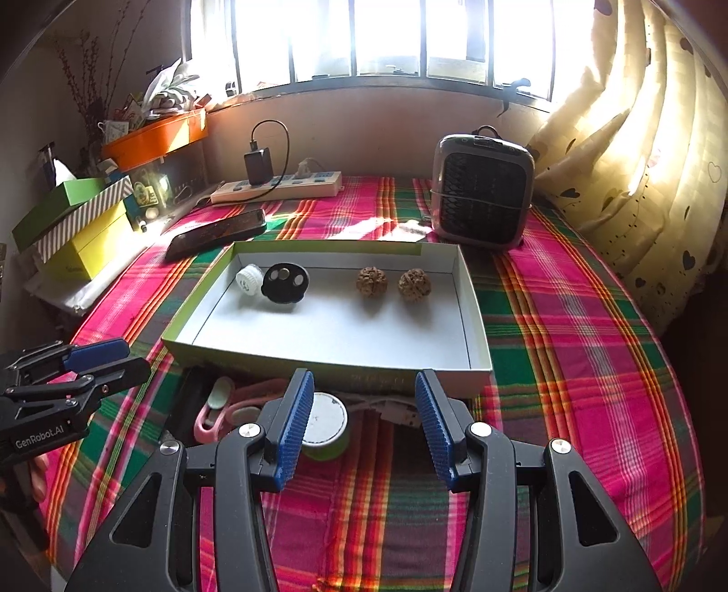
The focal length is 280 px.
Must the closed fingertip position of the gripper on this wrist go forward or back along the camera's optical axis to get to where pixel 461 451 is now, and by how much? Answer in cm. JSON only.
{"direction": "back", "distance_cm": 5.9}

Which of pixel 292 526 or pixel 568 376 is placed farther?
pixel 568 376

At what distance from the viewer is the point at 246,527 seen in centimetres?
4.2

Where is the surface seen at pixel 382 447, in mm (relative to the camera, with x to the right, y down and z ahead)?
(13, 89, 160)

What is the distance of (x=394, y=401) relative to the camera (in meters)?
0.169

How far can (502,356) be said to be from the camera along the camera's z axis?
204 millimetres

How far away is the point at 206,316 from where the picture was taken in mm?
240

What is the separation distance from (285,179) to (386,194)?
191mm

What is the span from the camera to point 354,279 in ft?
0.910

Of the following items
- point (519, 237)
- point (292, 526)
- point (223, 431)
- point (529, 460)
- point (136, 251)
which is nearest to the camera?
point (529, 460)

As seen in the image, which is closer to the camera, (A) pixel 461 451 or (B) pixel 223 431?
(A) pixel 461 451

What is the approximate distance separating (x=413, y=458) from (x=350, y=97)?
60.2 centimetres

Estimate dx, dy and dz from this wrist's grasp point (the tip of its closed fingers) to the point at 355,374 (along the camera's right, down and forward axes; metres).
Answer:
(-0.005, 0.005, 0.037)

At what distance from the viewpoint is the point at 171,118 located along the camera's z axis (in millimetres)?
373

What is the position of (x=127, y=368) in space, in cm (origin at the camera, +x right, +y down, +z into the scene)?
(-14.2, 3.8, 12.2)

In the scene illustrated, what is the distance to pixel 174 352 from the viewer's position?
0.186 m

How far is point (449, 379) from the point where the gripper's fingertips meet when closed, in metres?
0.062

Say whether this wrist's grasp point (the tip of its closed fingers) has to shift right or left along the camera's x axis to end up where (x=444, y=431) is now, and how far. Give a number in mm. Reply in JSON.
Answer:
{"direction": "right", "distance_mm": 24}

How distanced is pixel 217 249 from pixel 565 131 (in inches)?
24.78

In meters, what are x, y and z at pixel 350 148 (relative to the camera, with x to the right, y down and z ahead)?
(-0.025, -0.333, 0.531)

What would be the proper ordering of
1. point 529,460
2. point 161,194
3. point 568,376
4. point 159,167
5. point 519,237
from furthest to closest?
point 161,194 > point 159,167 > point 519,237 > point 568,376 > point 529,460

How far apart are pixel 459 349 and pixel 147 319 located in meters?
0.322

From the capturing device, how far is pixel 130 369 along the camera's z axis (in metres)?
0.125

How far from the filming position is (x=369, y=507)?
0.429ft

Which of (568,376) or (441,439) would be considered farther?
(568,376)

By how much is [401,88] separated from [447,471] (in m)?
0.597

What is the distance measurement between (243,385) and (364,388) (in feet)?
0.297
